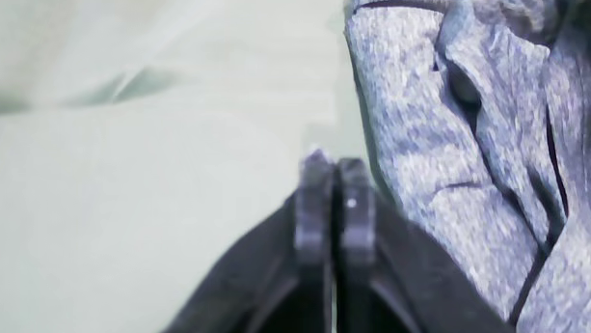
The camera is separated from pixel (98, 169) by 23.6 cm.
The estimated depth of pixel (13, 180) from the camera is 23.0 cm.
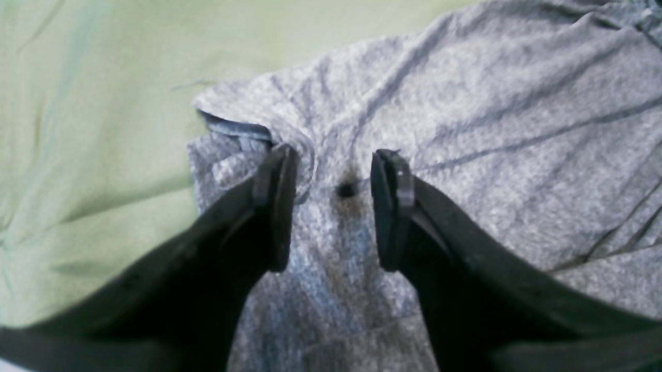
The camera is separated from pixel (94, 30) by 15.2 cm.
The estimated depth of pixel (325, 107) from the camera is 14.3 cm.
